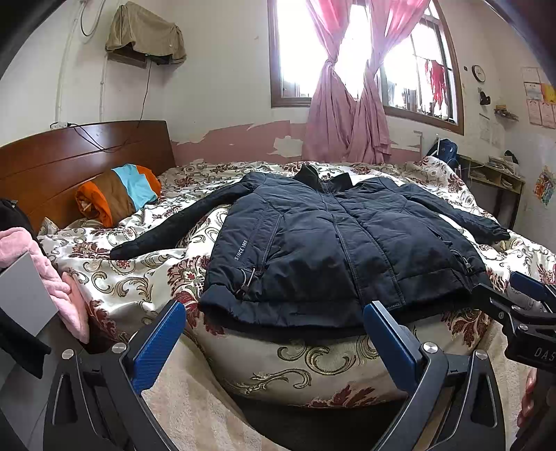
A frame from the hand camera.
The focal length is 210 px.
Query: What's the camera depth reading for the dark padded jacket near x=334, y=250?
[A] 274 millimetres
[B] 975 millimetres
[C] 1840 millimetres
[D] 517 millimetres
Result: A
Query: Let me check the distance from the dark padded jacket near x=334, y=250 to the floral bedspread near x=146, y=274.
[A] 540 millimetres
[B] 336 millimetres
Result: B
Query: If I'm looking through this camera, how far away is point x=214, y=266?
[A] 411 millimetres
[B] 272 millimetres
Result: B
